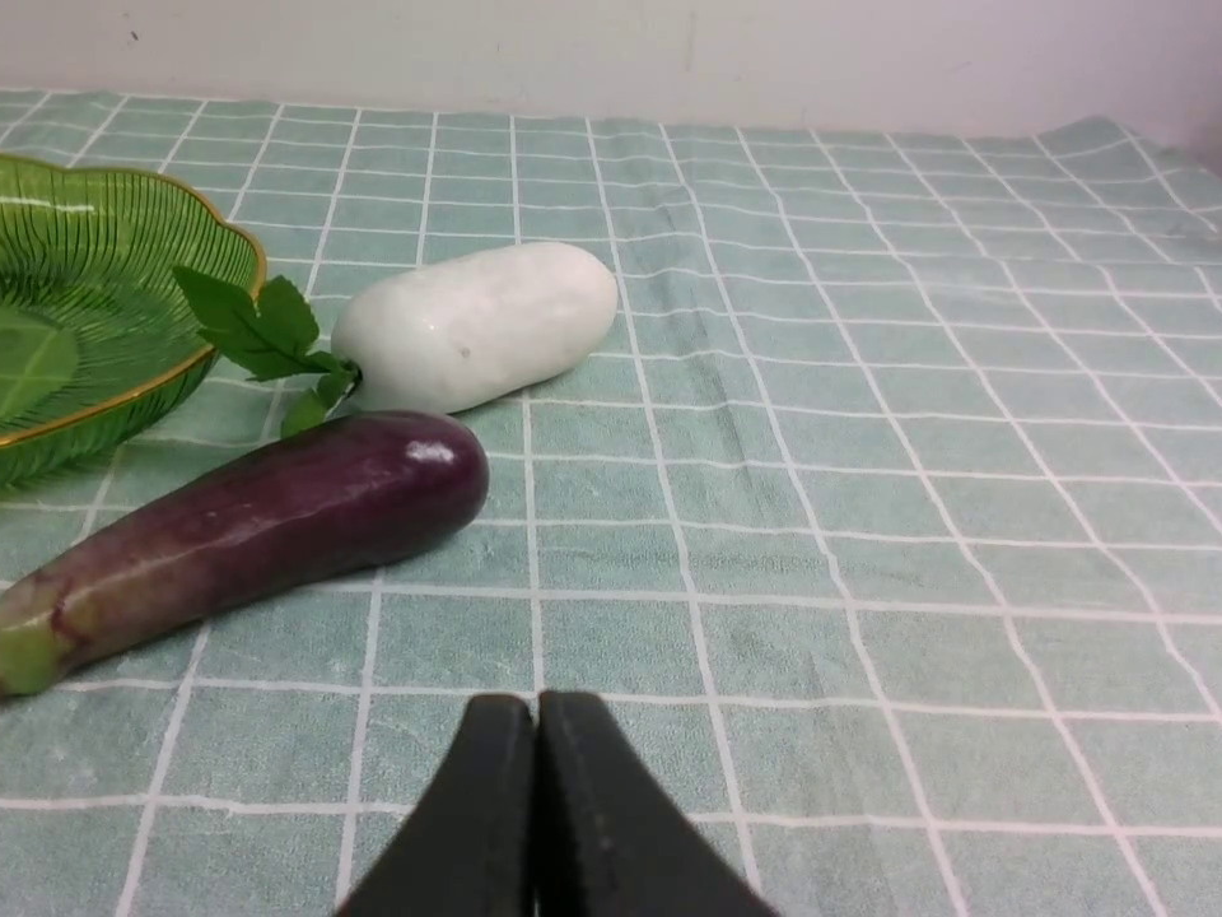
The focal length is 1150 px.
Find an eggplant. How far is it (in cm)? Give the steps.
Location: (233, 534)
Endpoints: (176, 490), (221, 613)
Size in pixels = sqrt((221 - 176)^2 + (613 - 490)^2) = 131 px
Real size: about 3.7 cm
Distance = focal length * real size / size in pixels = 1150 * 3.7 / 131 = 32.5 cm
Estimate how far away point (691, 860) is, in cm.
8.3
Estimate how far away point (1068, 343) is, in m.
0.511
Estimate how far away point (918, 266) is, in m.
0.570
